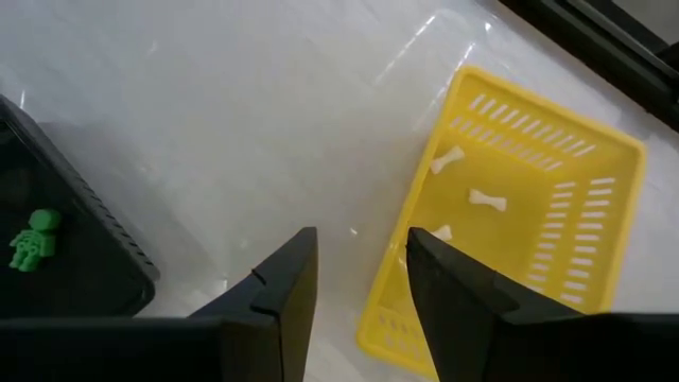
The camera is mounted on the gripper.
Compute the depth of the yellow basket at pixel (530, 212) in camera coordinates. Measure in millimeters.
Around 225 mm
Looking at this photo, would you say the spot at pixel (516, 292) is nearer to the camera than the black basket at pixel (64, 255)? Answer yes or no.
Yes
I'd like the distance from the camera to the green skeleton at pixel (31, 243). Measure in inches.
Around 7.3 in
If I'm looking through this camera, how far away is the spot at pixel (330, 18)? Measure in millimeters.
Around 239 mm
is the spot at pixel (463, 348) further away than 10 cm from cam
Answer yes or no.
No
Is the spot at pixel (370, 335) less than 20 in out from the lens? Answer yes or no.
Yes
